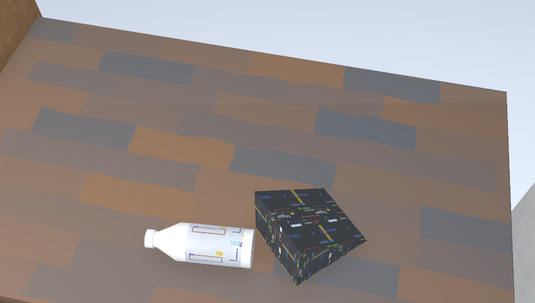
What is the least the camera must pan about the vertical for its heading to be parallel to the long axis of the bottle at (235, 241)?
84 degrees
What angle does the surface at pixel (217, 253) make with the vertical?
42 degrees
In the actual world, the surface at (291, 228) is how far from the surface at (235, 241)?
10cm
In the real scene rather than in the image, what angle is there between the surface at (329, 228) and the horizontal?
41 degrees
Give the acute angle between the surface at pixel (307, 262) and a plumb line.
0 degrees
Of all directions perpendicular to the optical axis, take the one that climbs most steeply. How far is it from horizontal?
34 degrees
